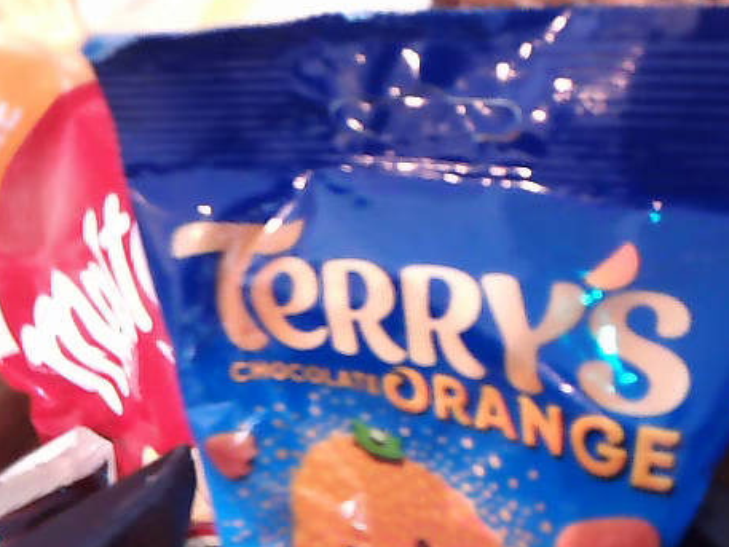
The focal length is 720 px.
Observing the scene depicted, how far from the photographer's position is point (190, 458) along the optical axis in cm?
12.9

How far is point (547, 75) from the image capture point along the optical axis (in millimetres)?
82

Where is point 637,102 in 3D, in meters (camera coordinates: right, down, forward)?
(0.029, -0.018, 0.078)

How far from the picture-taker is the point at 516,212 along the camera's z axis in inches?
3.45

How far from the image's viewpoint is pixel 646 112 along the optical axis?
7.8cm

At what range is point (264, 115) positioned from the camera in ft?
0.317

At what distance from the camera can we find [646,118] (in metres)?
0.079

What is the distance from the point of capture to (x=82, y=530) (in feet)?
0.320

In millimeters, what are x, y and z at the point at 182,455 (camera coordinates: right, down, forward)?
(-32, 32, 127)

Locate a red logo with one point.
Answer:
(66, 279)

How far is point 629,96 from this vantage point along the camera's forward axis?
78 millimetres
